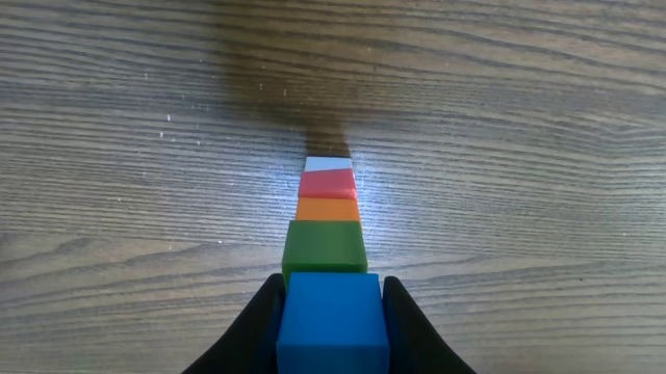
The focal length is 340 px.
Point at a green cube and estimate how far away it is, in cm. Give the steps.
Location: (325, 248)
Endpoints: (283, 254), (362, 240)
Size in pixels = sqrt((362 - 283)**2 + (254 - 240)**2) = 80 px
Real size ~ 2.5 cm
Distance = focal length * real size / size in pixels = 340 * 2.5 / 80 = 10.6 cm
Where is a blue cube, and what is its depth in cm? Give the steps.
Location: (331, 339)
Endpoints: (281, 323), (384, 323)
Size in pixels = 384 - 281 = 103 px
Real size ~ 2.5 cm
Distance = focal length * real size / size in pixels = 340 * 2.5 / 103 = 8.3 cm
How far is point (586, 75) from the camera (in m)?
0.182
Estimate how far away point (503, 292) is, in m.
0.236
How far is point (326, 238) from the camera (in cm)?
11.0
